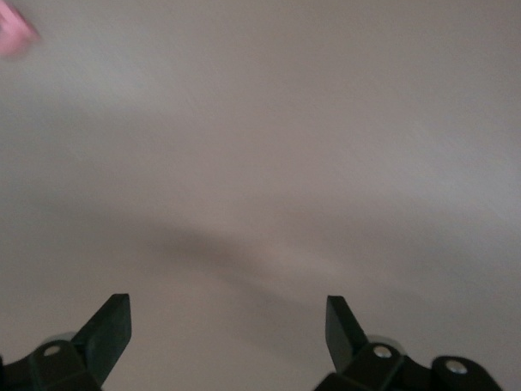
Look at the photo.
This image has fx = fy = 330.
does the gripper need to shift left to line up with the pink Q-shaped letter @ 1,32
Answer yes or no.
yes
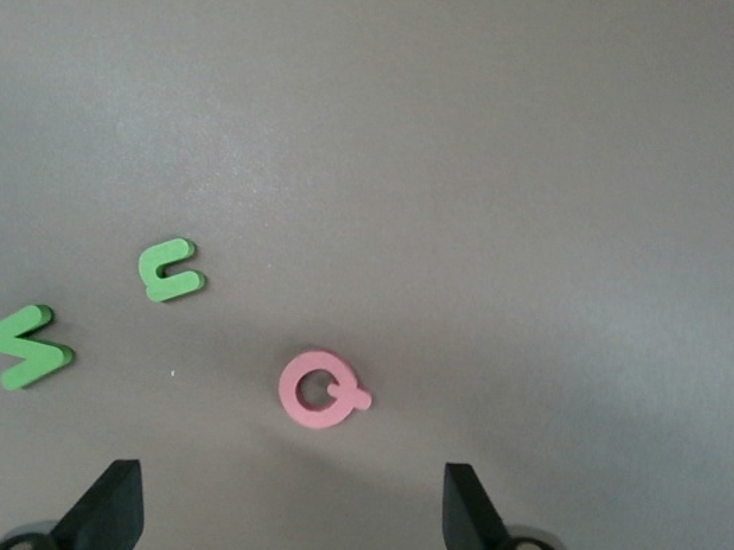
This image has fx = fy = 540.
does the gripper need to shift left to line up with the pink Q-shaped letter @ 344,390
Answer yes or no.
no
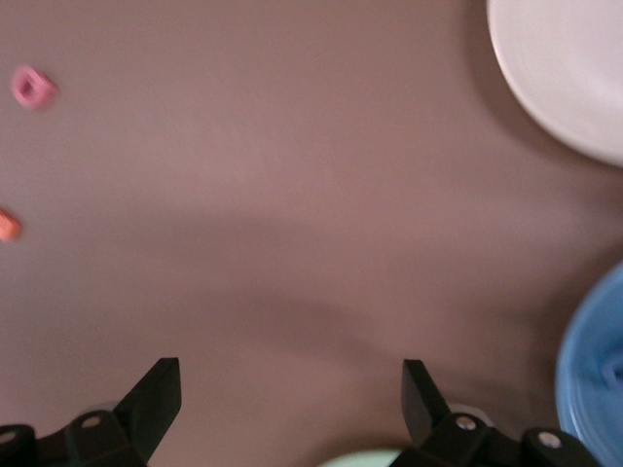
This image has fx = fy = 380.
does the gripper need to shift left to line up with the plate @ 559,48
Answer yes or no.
no
